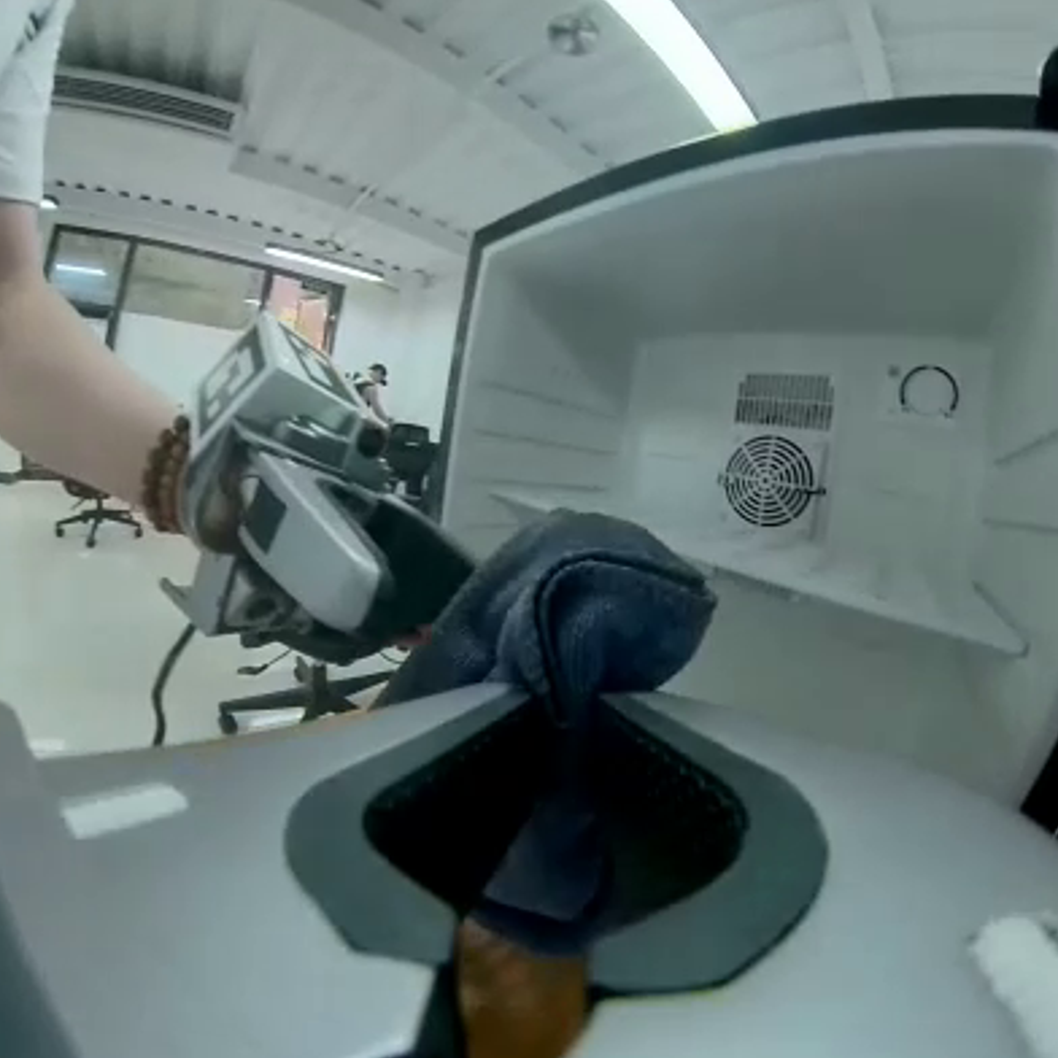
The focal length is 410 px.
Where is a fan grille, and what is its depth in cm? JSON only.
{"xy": [767, 476], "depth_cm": 33.7}
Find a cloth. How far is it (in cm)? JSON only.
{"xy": [581, 605], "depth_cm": 10.1}
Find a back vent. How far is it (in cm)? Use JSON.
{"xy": [767, 400], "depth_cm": 35.2}
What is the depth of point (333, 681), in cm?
116.9
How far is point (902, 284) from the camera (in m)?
0.20
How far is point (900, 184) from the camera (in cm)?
12.8
